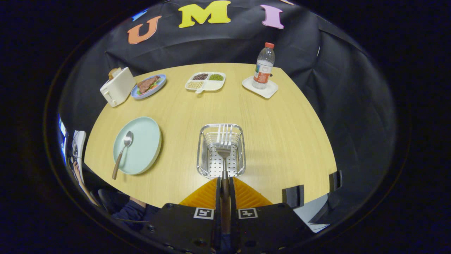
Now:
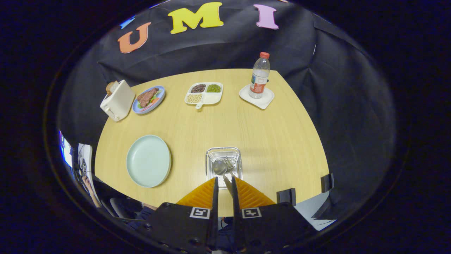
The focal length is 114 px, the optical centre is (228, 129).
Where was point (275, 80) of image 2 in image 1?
[280, 75]
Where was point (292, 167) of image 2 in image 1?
[299, 160]
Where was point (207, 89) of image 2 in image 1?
[209, 77]
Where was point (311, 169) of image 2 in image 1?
[319, 165]
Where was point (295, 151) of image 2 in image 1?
[301, 143]
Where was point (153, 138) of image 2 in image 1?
[146, 120]
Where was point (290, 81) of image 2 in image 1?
[294, 80]
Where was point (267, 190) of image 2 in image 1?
[271, 186]
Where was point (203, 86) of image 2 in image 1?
[206, 75]
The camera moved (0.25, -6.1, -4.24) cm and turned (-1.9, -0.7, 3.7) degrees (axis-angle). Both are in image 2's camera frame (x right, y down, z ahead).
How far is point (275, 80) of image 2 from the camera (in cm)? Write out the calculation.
Same point in image 1: (280, 75)
Lens distortion: too large to triangulate
Estimated depth ≈ 56.2 cm
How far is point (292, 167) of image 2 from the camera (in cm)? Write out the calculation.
Same point in image 1: (299, 160)
Lens distortion: too large to triangulate
Estimated depth ≈ 30.7 cm
